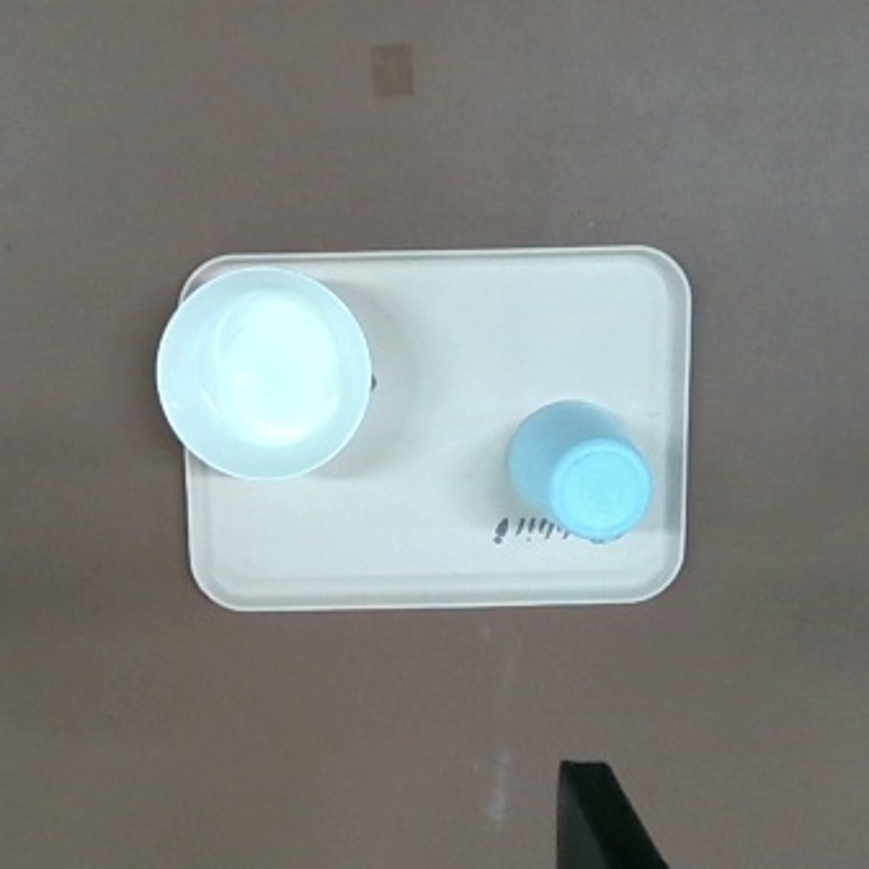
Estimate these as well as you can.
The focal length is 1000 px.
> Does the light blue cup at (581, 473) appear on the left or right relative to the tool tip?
right
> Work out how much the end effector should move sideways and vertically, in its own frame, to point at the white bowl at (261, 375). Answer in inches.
1.2 inches left, 1.7 inches up
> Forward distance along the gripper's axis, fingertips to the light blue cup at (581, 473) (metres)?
approx. 0.361 metres
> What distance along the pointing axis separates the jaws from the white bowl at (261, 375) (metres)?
approx. 0.431 metres
